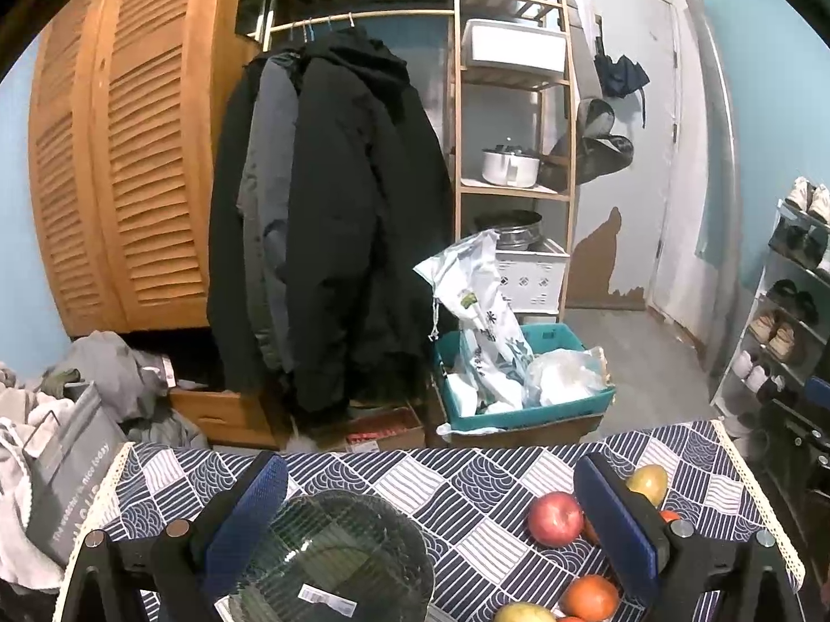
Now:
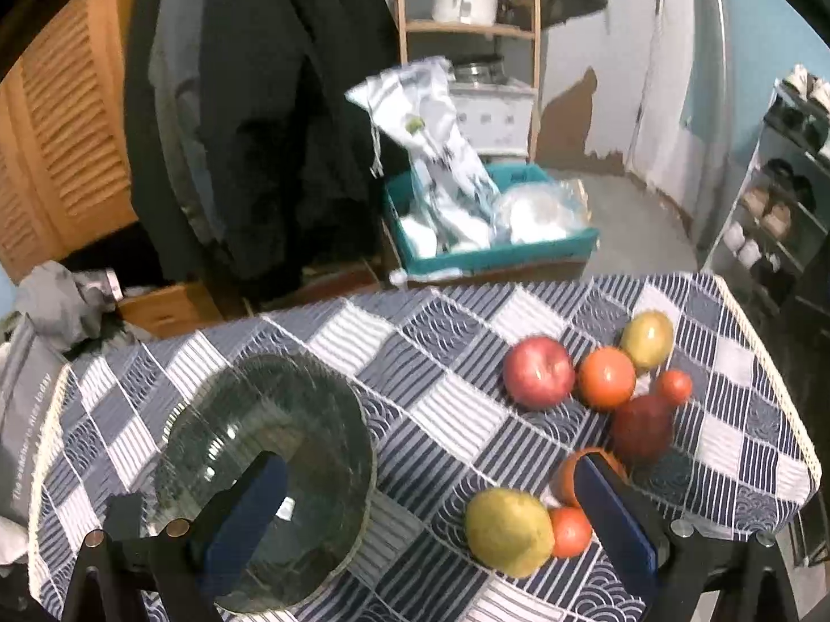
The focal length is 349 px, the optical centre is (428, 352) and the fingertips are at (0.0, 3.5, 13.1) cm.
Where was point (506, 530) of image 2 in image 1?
out of view
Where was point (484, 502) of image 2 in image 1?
[508, 611]
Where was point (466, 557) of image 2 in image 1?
out of view
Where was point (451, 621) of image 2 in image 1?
out of view
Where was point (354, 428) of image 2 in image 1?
[415, 556]
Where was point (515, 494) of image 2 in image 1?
[532, 606]
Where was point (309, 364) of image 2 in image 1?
[375, 502]
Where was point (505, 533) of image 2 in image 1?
out of view
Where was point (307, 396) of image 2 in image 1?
[372, 526]
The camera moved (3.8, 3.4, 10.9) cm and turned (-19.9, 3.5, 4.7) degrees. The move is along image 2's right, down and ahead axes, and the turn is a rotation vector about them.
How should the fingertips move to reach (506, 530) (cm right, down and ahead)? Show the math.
Match in image 1: out of view, so can't triangulate
Depth ≈ 21.6 cm
Right of the camera ≈ 5.4 cm
Down from the camera ≈ 12.4 cm
From the fingertips = (right, down, depth) − fingertips = (5.4, 12.4, 21.6) − (0.0, 3.5, 13.1) = (5.4, 8.9, 8.5) cm
Would the fingertips close on that exact spot? no
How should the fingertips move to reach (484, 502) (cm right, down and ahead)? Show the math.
Match in image 1: (508, 611)
Lens distortion: too large to triangulate
Depth ≈ 24.1 cm
Right of the camera ≈ 4.1 cm
Down from the camera ≈ 11.1 cm
From the fingertips = (right, down, depth) − fingertips = (4.1, 11.1, 24.1) − (0.0, 3.5, 13.1) = (4.1, 7.6, 11.0) cm
Would the fingertips close on that exact spot? no
